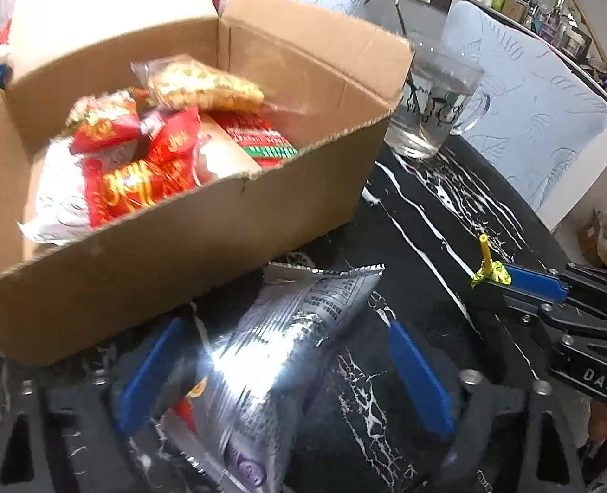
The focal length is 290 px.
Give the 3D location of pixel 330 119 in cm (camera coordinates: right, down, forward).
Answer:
(1.8, -8.1, 17.0)

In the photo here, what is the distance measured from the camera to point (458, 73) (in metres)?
0.171

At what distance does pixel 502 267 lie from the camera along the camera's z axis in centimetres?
14.8

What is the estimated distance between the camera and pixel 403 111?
218 millimetres

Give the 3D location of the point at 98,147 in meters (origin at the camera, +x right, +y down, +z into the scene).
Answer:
(-0.124, -0.060, 0.132)

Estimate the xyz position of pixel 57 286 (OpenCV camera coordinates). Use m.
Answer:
(-0.083, 0.015, 0.069)

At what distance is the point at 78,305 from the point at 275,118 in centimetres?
20.3

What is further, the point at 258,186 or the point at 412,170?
the point at 412,170

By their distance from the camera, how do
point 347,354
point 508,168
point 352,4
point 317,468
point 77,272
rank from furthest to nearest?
1. point 508,168
2. point 352,4
3. point 347,354
4. point 317,468
5. point 77,272

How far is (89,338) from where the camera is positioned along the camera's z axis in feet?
0.359

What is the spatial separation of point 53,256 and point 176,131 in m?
0.104

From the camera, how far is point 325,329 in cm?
10.7

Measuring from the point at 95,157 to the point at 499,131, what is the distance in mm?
687

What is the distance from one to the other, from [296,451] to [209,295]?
9.6 centimetres

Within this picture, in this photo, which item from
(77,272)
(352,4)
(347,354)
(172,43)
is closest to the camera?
(77,272)

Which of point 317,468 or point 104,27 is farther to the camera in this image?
point 104,27

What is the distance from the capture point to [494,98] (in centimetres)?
46.4

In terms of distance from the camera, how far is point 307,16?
0.148 m

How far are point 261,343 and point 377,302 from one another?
90 mm

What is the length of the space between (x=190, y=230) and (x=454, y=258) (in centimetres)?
18.5

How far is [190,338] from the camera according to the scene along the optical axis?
13.5cm

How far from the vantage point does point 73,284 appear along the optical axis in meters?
0.074

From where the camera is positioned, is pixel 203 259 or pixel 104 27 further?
pixel 104 27
